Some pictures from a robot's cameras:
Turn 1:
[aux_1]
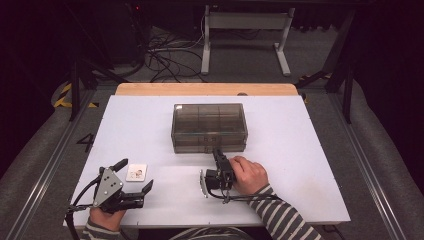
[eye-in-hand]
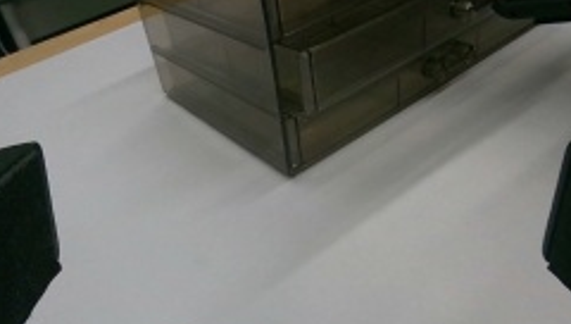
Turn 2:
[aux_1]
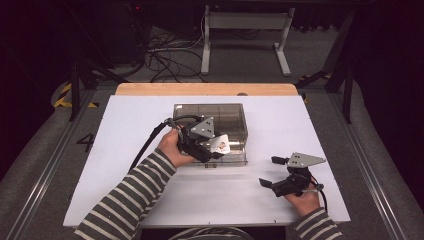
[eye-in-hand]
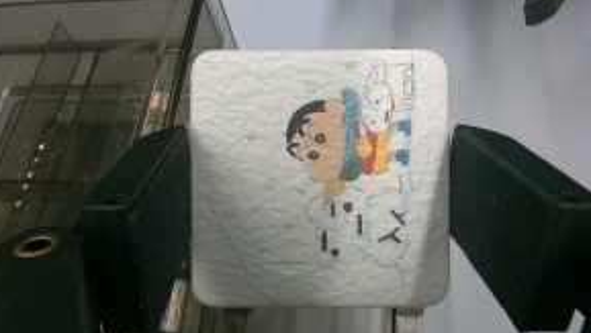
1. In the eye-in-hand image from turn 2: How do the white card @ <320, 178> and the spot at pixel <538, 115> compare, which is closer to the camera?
white card @ <320, 178>
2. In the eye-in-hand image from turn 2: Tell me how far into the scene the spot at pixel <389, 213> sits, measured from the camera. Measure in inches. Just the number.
3.8
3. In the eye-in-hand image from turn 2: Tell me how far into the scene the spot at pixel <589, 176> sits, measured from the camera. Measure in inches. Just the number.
8.5
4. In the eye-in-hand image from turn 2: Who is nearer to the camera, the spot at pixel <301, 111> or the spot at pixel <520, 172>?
spot at pixel <520, 172>
